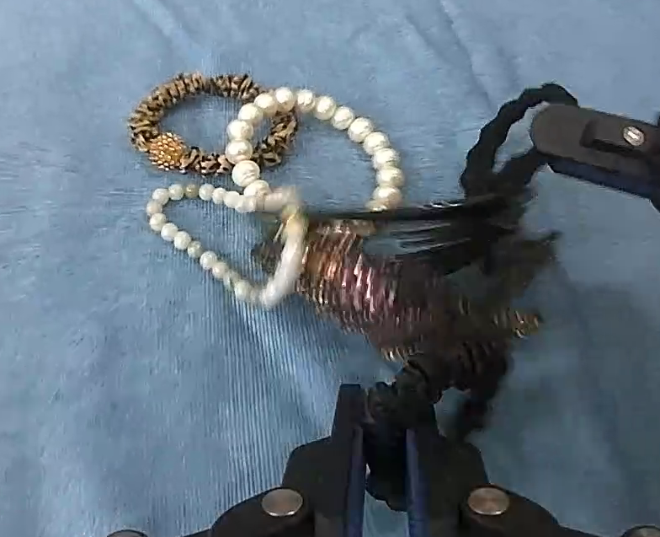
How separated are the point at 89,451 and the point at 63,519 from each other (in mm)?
22

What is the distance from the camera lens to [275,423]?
14.6cm

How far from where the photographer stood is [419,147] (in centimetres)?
21.4

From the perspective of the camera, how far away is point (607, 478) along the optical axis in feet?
0.497

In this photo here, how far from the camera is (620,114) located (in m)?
0.270

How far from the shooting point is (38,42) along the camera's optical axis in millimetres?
206

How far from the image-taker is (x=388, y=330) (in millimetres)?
135

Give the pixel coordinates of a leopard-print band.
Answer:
(188, 119)

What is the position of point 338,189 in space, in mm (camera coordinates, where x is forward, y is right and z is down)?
(195, 3, -30)

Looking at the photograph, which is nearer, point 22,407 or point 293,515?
point 293,515

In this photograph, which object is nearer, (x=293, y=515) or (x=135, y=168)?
(x=293, y=515)

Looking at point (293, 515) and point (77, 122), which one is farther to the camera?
point (77, 122)

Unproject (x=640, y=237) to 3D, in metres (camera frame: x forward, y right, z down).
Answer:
(0.217, 0.149, -0.015)

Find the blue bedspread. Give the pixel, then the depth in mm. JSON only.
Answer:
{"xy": [12, 376], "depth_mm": 134}

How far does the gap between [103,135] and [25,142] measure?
3.4cm

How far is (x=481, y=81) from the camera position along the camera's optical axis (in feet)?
0.825

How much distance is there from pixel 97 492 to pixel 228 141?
0.126m

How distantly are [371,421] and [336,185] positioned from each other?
4.35 inches

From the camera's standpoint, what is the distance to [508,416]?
15.9 centimetres
